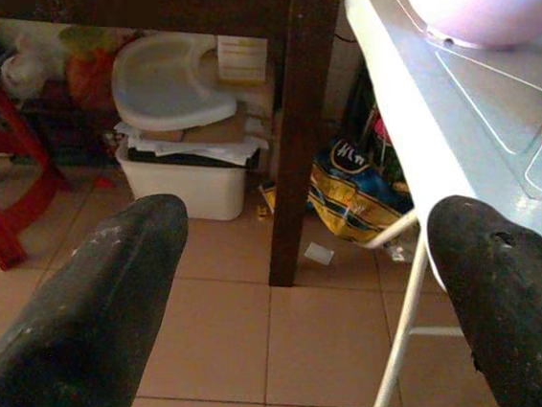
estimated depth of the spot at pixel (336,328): 86.2 centimeters.
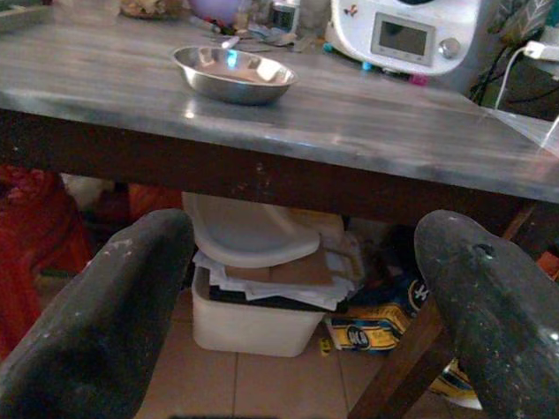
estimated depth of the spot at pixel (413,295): 87.4 centimeters.
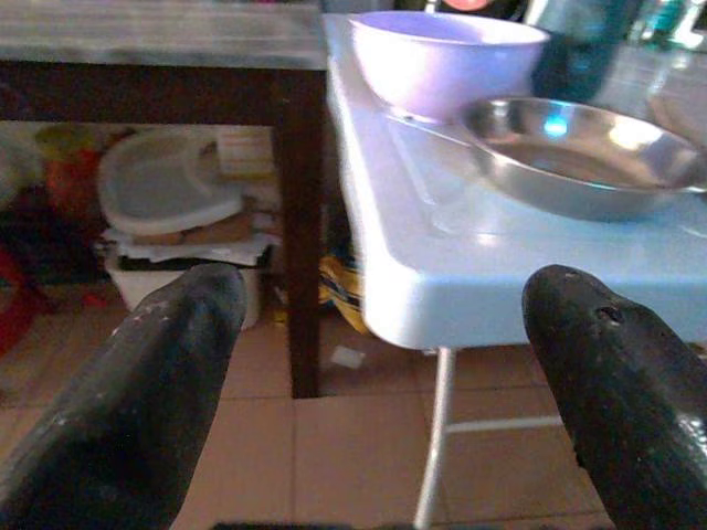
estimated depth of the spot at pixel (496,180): 25.3 centimeters.
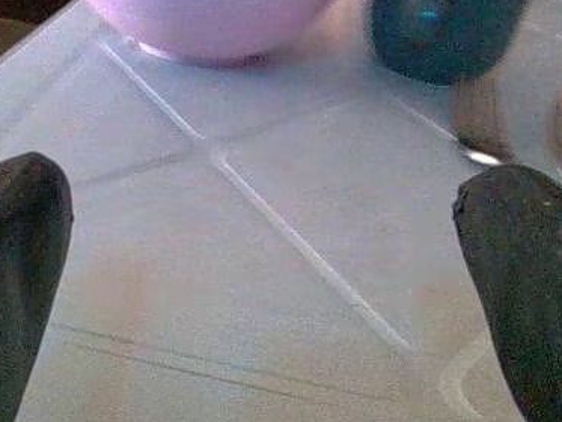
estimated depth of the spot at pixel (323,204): 19.2 centimeters.
